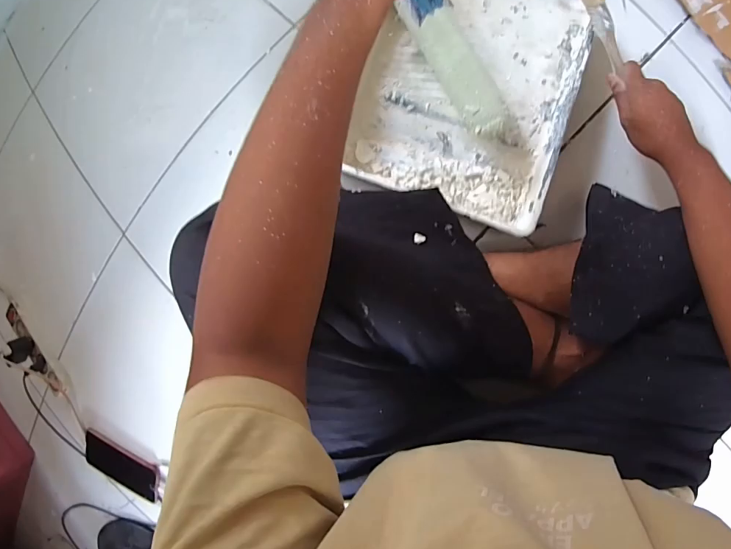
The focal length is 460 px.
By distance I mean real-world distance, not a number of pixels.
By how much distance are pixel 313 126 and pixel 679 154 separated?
388 millimetres

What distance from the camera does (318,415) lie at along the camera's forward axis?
0.399 m

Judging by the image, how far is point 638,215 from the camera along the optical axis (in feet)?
1.430

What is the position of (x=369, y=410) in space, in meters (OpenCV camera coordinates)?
(0.001, 0.123, 0.404)

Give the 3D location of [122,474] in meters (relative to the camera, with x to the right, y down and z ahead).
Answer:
(-0.453, 0.341, 0.665)

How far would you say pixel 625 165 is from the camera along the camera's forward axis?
0.544 m

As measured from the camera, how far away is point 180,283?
1.295ft

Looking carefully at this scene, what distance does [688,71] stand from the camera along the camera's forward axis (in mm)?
506

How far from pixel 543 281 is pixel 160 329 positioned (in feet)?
1.744

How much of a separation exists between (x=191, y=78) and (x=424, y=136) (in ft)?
1.191

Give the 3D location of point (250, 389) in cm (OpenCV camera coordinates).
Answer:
(-7.9, 7.4, 28.8)

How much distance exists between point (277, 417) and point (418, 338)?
0.169m

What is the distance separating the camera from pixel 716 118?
508 millimetres

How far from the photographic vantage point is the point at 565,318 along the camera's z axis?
475 millimetres

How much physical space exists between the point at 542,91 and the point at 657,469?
0.482 m

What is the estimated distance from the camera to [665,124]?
16.06 inches

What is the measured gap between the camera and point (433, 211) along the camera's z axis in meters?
0.474
